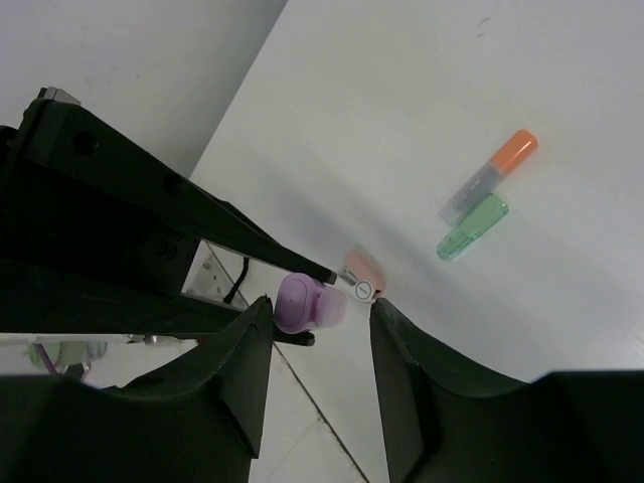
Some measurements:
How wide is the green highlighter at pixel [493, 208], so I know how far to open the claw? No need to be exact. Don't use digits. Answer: twenty-four millimetres
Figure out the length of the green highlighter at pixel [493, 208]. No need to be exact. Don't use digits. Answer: eighty-four millimetres
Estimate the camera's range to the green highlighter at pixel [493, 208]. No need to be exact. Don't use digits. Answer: three hundred ninety-five millimetres
